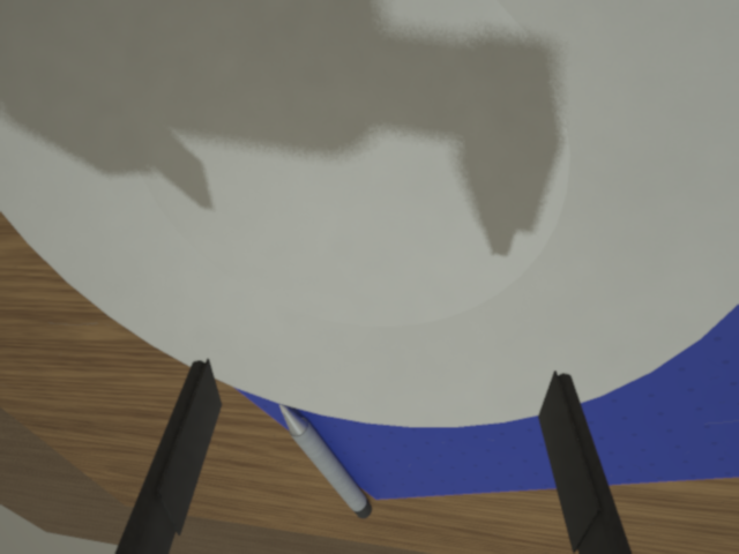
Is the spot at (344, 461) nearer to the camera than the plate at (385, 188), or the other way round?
Pretty sure it's the plate at (385, 188).
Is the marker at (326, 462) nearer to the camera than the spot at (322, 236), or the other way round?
Pretty sure it's the spot at (322, 236).
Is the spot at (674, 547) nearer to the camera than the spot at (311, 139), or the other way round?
Pretty sure it's the spot at (311, 139).
